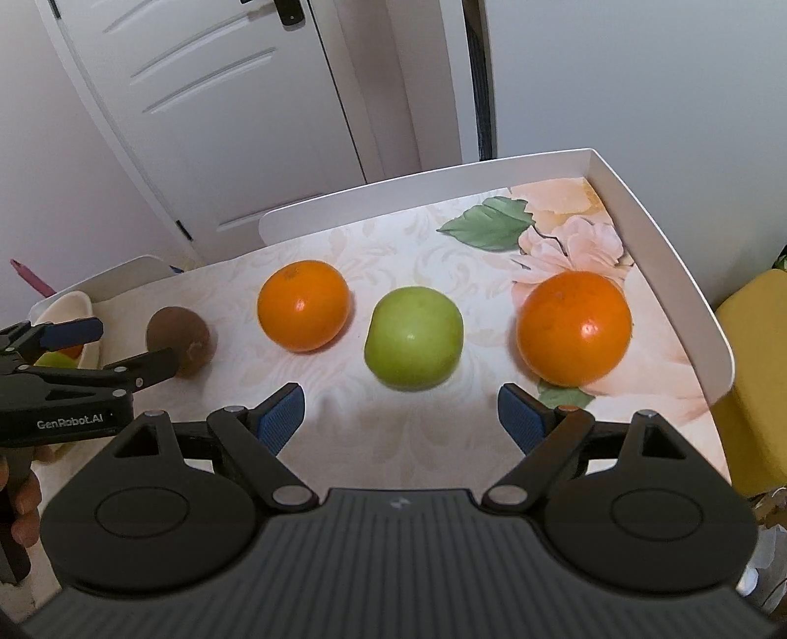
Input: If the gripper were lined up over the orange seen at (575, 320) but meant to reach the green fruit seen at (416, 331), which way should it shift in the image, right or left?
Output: left
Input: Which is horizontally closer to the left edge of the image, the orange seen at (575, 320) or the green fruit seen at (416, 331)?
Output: the green fruit
